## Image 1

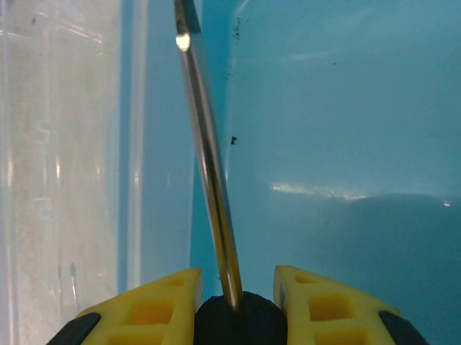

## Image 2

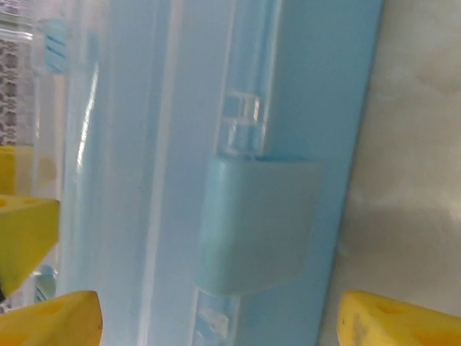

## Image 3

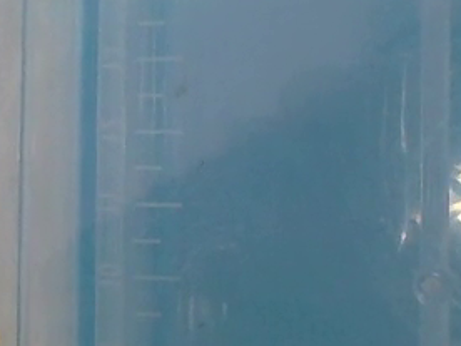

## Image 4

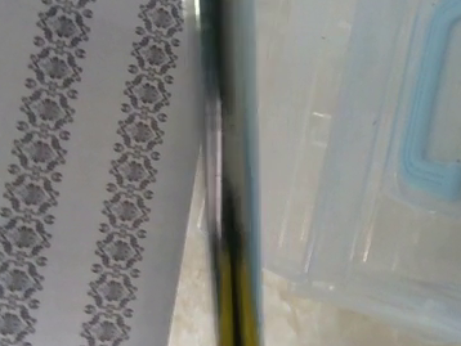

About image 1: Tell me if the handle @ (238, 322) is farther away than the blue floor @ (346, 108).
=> nope
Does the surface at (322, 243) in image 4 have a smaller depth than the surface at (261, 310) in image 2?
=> nope
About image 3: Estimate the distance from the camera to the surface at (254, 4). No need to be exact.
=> 214 millimeters
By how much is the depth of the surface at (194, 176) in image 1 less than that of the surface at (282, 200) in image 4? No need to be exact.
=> 268 millimeters
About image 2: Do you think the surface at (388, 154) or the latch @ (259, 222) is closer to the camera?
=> the latch @ (259, 222)
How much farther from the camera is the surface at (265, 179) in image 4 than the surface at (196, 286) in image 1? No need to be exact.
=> 429 millimeters
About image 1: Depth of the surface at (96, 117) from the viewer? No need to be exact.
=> 291 millimeters
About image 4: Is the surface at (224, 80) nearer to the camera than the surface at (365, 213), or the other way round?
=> the surface at (224, 80)
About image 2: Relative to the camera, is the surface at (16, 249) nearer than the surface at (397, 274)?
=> yep
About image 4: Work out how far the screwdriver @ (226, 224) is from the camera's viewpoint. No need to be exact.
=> 59 millimeters
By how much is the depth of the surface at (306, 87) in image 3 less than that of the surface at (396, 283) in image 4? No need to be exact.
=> 104 millimeters
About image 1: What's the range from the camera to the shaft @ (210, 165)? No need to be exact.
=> 67 millimeters
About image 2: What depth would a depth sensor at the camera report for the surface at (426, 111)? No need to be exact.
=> 153 millimeters
